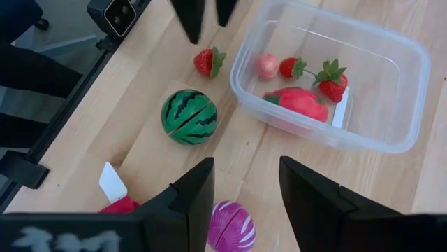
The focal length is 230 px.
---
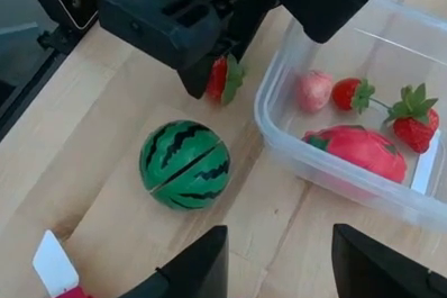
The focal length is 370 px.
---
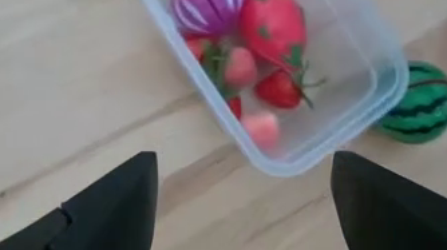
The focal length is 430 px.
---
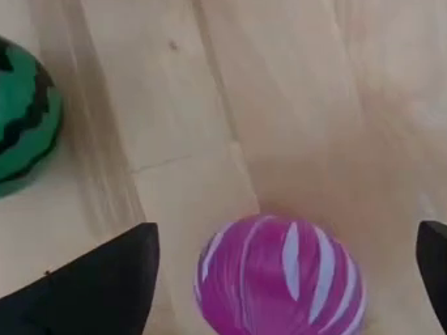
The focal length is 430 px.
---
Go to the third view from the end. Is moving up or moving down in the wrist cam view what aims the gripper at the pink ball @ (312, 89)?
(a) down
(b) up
b
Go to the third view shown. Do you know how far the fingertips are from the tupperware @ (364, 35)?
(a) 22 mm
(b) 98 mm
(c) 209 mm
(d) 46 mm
c
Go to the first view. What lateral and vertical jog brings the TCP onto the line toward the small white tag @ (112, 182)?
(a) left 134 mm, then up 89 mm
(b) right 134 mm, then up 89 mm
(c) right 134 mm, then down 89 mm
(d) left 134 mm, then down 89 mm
d
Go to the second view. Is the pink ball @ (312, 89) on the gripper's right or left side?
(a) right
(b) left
a
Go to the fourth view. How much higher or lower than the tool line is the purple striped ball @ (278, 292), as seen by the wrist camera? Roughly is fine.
down 18 mm
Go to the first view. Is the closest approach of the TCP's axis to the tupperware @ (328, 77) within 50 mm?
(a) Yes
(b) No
b
